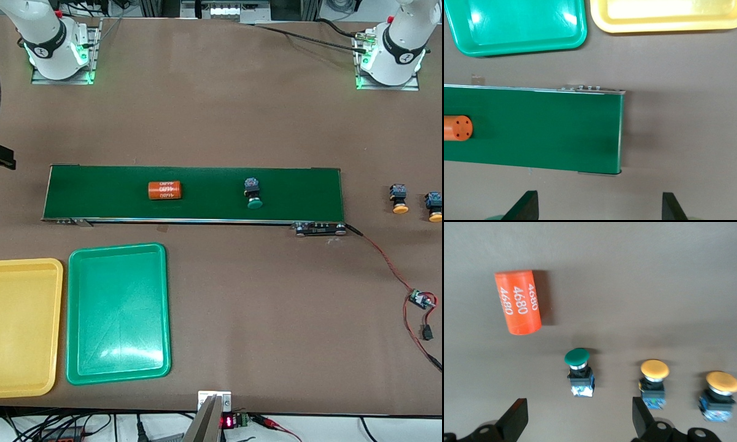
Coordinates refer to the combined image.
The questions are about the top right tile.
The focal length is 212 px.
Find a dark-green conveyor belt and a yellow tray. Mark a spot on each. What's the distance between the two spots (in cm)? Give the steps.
Dark-green conveyor belt: at (549, 130), depth ≈ 37.6 cm
Yellow tray: at (675, 10), depth ≈ 36.1 cm
Gap in the image plane ≈ 30.2 cm
Depth gap = 37.6 - 36.1 = 1.5 cm
Distance = √(gap in the image plane² + depth gap²) = √(30.2² + 1.5²) = 30.2 cm
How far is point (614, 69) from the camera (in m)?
0.402
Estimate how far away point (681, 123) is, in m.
0.421
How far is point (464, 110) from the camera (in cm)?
37.8
